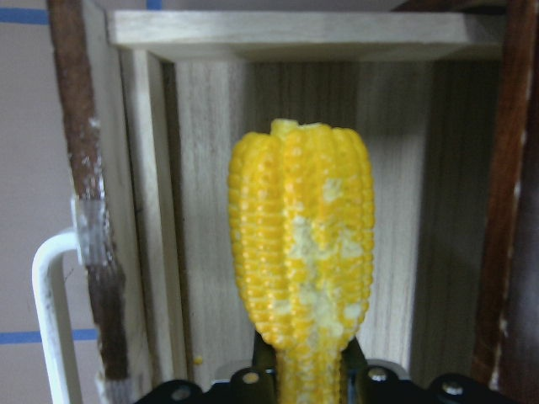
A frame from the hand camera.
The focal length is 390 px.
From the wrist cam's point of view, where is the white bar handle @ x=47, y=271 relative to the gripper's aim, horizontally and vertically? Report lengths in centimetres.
Left: 10.2 cm and up: 3.1 cm
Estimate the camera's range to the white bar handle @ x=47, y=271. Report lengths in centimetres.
Roughly 15.6 cm
